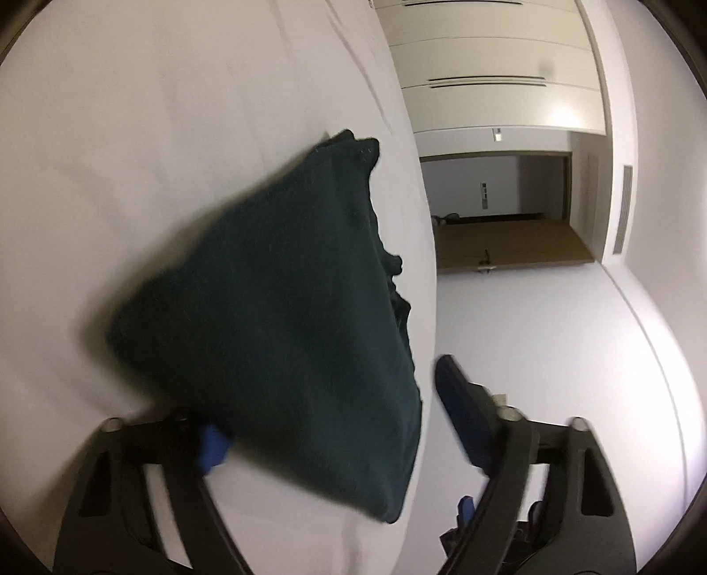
Operator: How far is the wooden door at x=508, y=243 from where the picture was taken?
[a] 3.47 m
[b] 4.91 m
[c] 2.46 m
Robot: c
Operator: depth check: the surface at x=531, y=357 vs the surface at x=550, y=417, which is farther
[a] the surface at x=531, y=357
[b] the surface at x=550, y=417
Robot: a
Operator: How much distance separates the camera from the surface at x=485, y=139?
[a] 2.23 m
[b] 4.04 m
[c] 1.23 m
Robot: a
Operator: How far does the surface at x=447, y=295 lie from the point of view of this shot?
[a] 1.46 m
[b] 3.59 m
[c] 5.63 m
[d] 2.29 m
Robot: d
